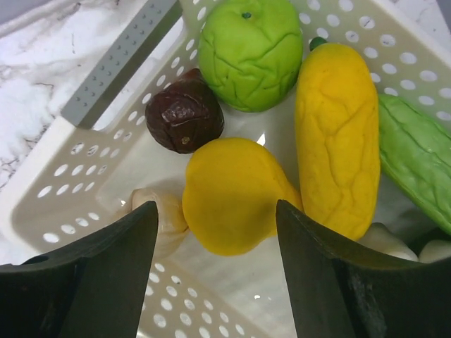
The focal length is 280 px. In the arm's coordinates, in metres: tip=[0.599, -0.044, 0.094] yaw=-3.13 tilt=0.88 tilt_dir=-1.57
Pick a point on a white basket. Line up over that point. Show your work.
White basket: at (66, 193)
Where the gripper would land: (216, 204)
Error right in the picture ≈ -0.092 m
Error up in the picture ≈ 0.007 m
Picture right, in the arm's axes = (cos(yaw), sin(yaw)) = (cos(-3.13), sin(-3.13)) = (-1.000, -0.012)
Picture up, in the arm's axes = (-sin(yaw), cos(yaw)) = (0.012, -1.000)
Move = error right * picture right + error up * picture up = -0.092 * (-1.000, -0.012) + 0.007 * (0.012, -1.000) = (0.092, -0.006) m
Goal = tip + move = (0.599, -0.044) + (0.092, -0.006) = (0.691, -0.050) m
Distance to move = sqrt(0.092^2 + (-0.006)^2) = 0.092 m
Already lined up (within 0.02 m)? 0.092 >= 0.02, so no
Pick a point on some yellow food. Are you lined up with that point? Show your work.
Yellow food: at (237, 181)
Where the gripper would land: (216, 204)
Error right in the picture ≈ 0.012 m
Error up in the picture ≈ 0.014 m
Picture right, in the arm's axes = (cos(yaw), sin(yaw)) = (cos(-3.13), sin(-3.13)) = (-1.000, -0.012)
Picture up, in the arm's axes = (-sin(yaw), cos(yaw)) = (0.012, -1.000)
Move = error right * picture right + error up * picture up = 0.012 * (-1.000, -0.012) + 0.014 * (0.012, -1.000) = (-0.012, -0.014) m
Goal = tip + move = (0.599, -0.044) + (-0.012, -0.014) = (0.587, -0.058) m
Distance to move = sqrt((-0.012)^2 + (-0.014)^2) = 0.018 m
Lined up (within 0.02 m)? 0.018 < 0.02, so yes
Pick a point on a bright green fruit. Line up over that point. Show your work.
Bright green fruit: at (251, 38)
Where the gripper would land: (216, 204)
Error right in the picture ≈ 0.020 m
Error up in the picture ≈ 0.091 m
Picture right, in the arm's axes = (cos(yaw), sin(yaw)) = (cos(-3.13), sin(-3.13)) = (-1.000, -0.012)
Picture up, in the arm's axes = (-sin(yaw), cos(yaw)) = (0.012, -1.000)
Move = error right * picture right + error up * picture up = 0.020 * (-1.000, -0.012) + 0.091 * (0.012, -1.000) = (-0.019, -0.091) m
Goal = tip + move = (0.599, -0.044) + (-0.019, -0.091) = (0.580, -0.135) m
Distance to move = sqrt((-0.019)^2 + (-0.091)^2) = 0.093 m
Already lined up (within 0.02 m)? 0.093 >= 0.02, so no
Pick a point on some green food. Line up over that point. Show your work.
Green food: at (416, 144)
Where the gripper would land: (216, 204)
Error right in the picture ≈ 0.116 m
Error up in the picture ≈ 0.034 m
Picture right, in the arm's axes = (cos(yaw), sin(yaw)) = (cos(-3.13), sin(-3.13)) = (-1.000, -0.012)
Picture up, in the arm's axes = (-sin(yaw), cos(yaw)) = (0.012, -1.000)
Move = error right * picture right + error up * picture up = 0.116 * (-1.000, -0.012) + 0.034 * (0.012, -1.000) = (-0.116, -0.035) m
Goal = tip + move = (0.599, -0.044) + (-0.116, -0.035) = (0.483, -0.079) m
Distance to move = sqrt((-0.116)^2 + (-0.035)^2) = 0.121 m
Already lined up (within 0.02 m)? 0.121 >= 0.02, so no
